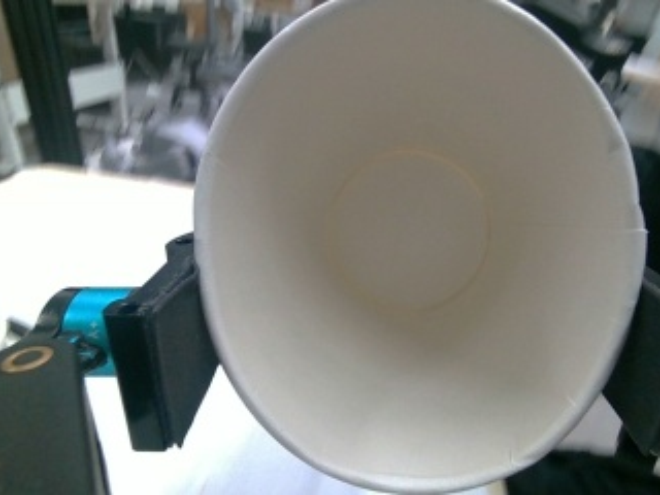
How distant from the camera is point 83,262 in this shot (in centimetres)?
43.7

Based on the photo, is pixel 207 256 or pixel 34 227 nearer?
pixel 207 256

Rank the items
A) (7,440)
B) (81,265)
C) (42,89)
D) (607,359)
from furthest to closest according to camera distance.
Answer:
(42,89), (81,265), (607,359), (7,440)

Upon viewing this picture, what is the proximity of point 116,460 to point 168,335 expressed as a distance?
9.62 inches

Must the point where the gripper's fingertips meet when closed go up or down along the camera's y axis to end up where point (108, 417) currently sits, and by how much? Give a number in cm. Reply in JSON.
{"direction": "down", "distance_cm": 10.1}

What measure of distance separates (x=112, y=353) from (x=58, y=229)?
49.2cm

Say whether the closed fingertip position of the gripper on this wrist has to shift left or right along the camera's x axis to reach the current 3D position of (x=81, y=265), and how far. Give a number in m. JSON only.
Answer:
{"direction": "left", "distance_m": 0.250}

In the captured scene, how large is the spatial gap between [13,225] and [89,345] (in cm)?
51.3

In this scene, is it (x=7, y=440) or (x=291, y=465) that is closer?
(x=7, y=440)

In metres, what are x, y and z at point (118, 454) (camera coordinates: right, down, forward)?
(-0.125, 0.123, 0.270)

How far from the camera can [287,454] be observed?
27.9cm

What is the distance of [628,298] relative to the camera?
70mm

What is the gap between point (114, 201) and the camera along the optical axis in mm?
560

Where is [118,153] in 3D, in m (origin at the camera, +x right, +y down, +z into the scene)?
(-0.956, -0.426, 2.073)

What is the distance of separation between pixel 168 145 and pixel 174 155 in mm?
97

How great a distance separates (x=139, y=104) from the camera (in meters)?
3.044

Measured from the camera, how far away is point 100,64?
243.8 centimetres

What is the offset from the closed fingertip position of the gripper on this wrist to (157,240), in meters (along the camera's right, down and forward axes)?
(-0.198, -0.015, 0.373)

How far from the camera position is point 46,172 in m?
0.624

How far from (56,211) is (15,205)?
5.1 centimetres

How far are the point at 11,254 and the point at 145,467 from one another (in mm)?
290

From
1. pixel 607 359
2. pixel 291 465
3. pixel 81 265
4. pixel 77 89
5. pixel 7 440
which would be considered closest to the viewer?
pixel 7 440

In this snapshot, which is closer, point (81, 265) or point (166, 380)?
point (166, 380)

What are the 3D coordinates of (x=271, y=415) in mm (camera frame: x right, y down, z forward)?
(-10, 30, 81)

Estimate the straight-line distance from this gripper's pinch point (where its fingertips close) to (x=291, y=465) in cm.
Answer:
20.6

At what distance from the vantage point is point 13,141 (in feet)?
6.368

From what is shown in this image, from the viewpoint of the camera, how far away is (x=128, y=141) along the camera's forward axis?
7.345 ft
